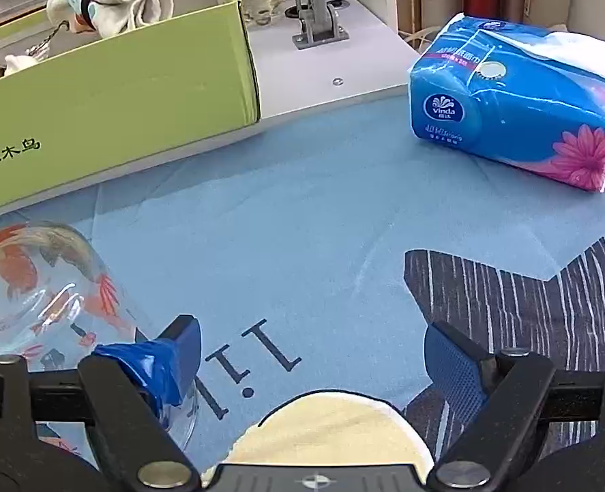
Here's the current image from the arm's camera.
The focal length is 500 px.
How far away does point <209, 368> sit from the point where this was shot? around 23.5 cm
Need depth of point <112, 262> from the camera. around 28.9 cm
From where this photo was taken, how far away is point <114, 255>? around 29.2 cm
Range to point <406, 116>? around 34.3 cm
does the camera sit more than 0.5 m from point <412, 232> no
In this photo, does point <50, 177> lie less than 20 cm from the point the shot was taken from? no
